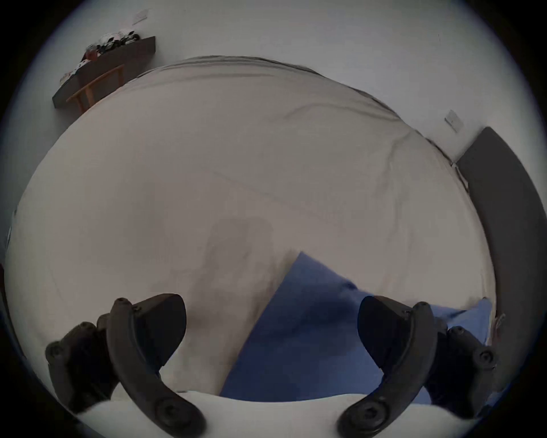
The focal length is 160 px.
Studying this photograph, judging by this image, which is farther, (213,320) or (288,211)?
(288,211)

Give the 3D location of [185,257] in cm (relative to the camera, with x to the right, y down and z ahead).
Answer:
(-6.1, 2.6, 9.9)

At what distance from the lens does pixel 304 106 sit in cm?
26.9

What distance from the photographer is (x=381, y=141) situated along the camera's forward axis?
27.7cm

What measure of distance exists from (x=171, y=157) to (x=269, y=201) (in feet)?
0.382

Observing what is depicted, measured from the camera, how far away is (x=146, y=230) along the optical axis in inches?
3.97

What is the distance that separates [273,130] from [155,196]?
0.534ft

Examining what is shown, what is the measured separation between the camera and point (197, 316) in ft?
0.270

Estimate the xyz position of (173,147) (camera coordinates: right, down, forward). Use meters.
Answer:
(-0.113, -0.082, 0.149)

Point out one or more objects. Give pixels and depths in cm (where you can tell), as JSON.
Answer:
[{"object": "beige bed sheet", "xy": [208, 177], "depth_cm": 13.7}, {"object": "dark shelf", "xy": [102, 69]}, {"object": "shirt", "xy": [311, 331]}]

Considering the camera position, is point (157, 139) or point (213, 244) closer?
point (213, 244)

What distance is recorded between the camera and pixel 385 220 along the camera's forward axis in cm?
15.5

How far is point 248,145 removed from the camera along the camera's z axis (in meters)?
0.169

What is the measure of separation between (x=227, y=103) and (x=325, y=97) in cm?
28.3

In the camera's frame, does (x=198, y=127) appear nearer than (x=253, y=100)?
Yes

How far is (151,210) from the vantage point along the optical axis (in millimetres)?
110

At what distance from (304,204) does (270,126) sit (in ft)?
0.439

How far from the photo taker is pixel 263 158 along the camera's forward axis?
16.2 cm
